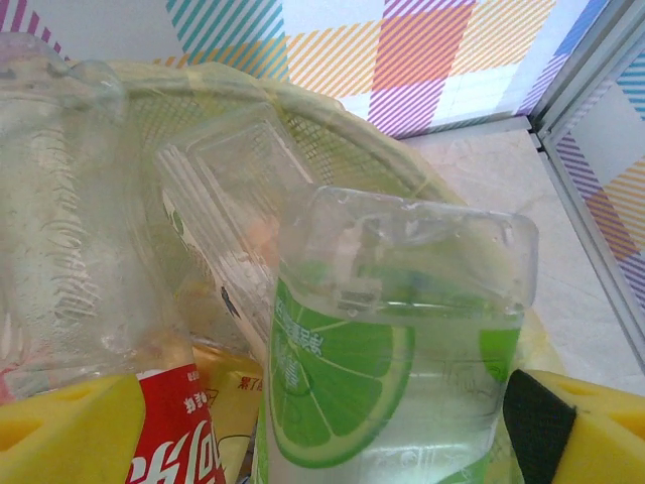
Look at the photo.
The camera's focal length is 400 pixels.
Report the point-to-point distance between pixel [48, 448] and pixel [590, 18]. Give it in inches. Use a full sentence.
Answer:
Going straight from pixel [48, 448] to pixel [590, 18] covers 21.4 in.
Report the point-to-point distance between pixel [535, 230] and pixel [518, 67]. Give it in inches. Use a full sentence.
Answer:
Going straight from pixel [535, 230] to pixel [518, 67] covers 7.4 in.
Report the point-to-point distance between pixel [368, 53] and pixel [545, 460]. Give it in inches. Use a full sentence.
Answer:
Going straight from pixel [368, 53] to pixel [545, 460] covers 14.8 in.
